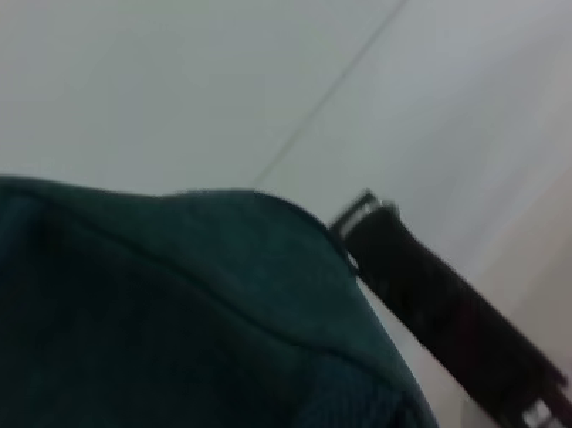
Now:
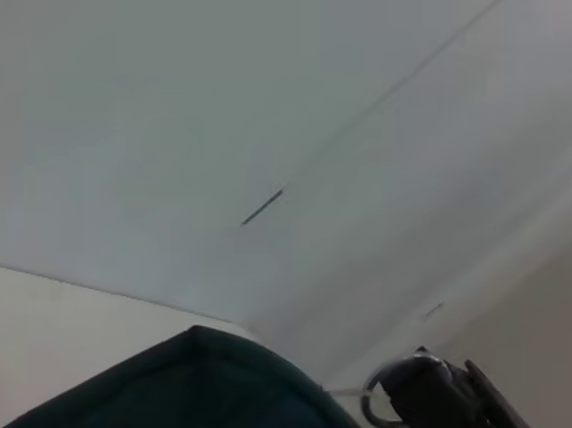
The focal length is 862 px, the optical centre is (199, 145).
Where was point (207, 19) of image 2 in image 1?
[85, 99]
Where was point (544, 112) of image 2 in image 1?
[418, 184]
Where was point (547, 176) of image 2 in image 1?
[444, 252]
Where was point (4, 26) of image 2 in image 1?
out of view
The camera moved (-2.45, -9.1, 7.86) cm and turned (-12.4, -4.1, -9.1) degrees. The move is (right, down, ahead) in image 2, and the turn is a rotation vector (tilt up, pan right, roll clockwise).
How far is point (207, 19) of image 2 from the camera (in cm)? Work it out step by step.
In image 1: (85, 99)
Lens distortion: small
Without the rotation = (85, 99) rotated by (12.4, 4.1, 9.1) degrees = (168, -105)
Disparity in y = -105 - 19 = -124 px
Pixels from centre = -105 - 145 = -250 px
Depth = (focal length * move down - pixels from centre * move ahead) / disparity = (862 * (-9.1) - (-250) * 7.86) / (-124) = (-7844.2 - (-1965)) / (-124) = -5879.2 / (-124) = 47.4 cm
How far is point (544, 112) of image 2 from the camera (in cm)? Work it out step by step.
In image 1: (418, 184)
Lens distortion: small
Without the rotation = (418, 184) rotated by (12.4, 4.1, 9.1) degrees = (493, 36)
Disparity in y = 36 - 112 = -76 px
Pixels from centre = 36 - 145 = -109 px
Depth = (focal length * move down - pixels from centre * move ahead) / disparity = (862 * (-9.1) - (-109) * 7.86) / (-76) = (-7844.2 - (-856.74)) / (-76) = -6987.46 / (-76) = 91.9 cm
